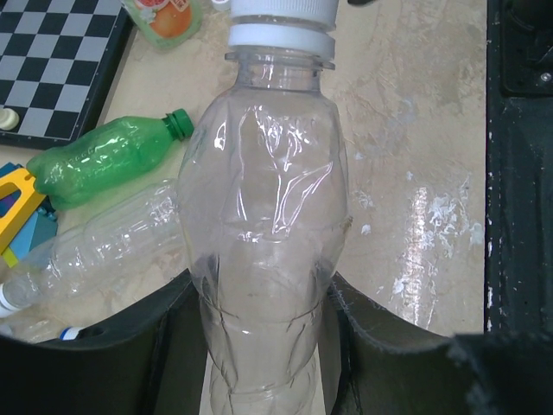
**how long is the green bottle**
160 millimeters

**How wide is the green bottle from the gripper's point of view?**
58 millimeters

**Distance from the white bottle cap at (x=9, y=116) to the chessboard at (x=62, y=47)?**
109 millimeters

